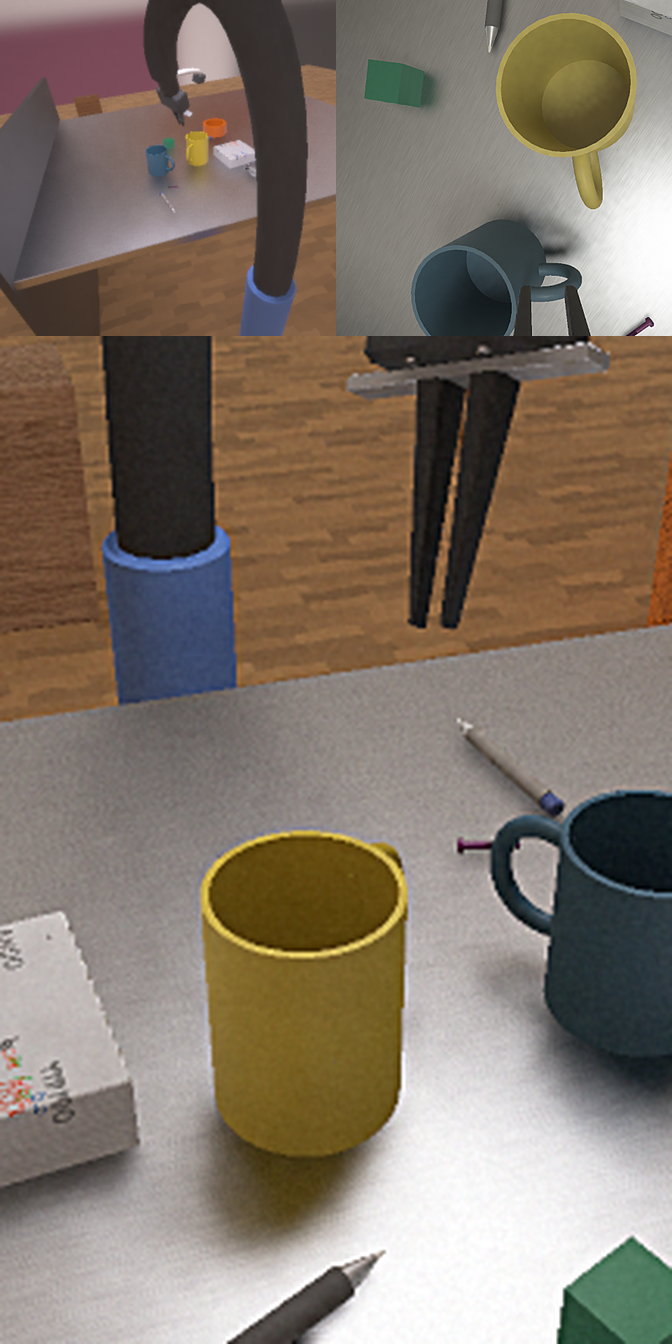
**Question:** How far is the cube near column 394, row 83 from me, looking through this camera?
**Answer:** 30.8 centimetres

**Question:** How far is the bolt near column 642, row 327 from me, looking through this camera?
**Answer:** 27.8 centimetres

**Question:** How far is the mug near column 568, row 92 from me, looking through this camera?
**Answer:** 28.8 centimetres

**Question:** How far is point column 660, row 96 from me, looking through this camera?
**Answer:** 26.8 centimetres

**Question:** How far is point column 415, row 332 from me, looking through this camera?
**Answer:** 35.7 centimetres

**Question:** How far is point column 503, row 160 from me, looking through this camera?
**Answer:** 31.5 centimetres

